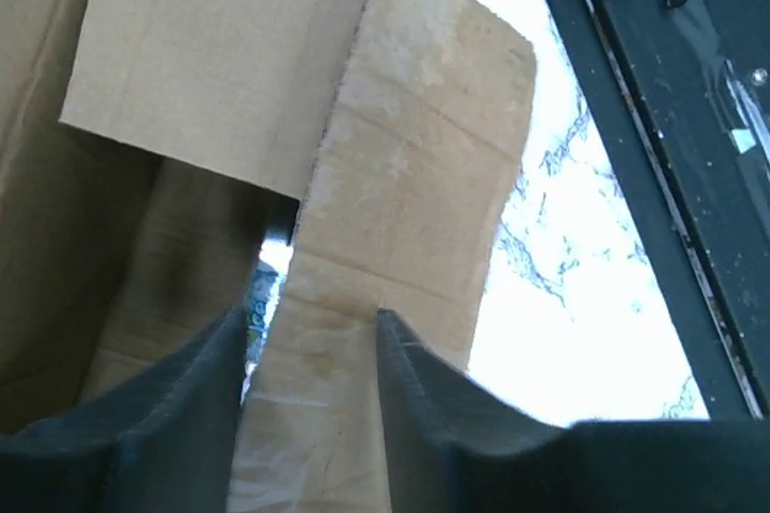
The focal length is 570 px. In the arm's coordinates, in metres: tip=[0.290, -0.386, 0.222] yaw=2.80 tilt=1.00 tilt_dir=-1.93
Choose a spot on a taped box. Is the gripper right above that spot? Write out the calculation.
Taped box: pixel (320, 92)
Spot straight below the gripper: (310, 322)
Error right in the image ≈ 0.003 m
Error up in the image ≈ 0.070 m
Image right, in the arm's axes = (cos(yaw), sin(yaw)) = (cos(2.80), sin(2.80)) = (-0.942, 0.335)
Image up, in the arm's axes = (-sin(yaw), cos(yaw)) = (-0.335, -0.942)
Move = error right * image right + error up * image up = 0.003 * (-0.942, 0.335) + 0.070 * (-0.335, -0.942) = (-0.026, -0.065) m
New position = tip + move = (0.290, -0.386) + (-0.026, -0.065) = (0.264, -0.451) m
Length of the move = sqrt((-0.026)^2 + (-0.065)^2) = 0.070 m
Lined up (within 0.02 m)? 0.070 >= 0.02, so no
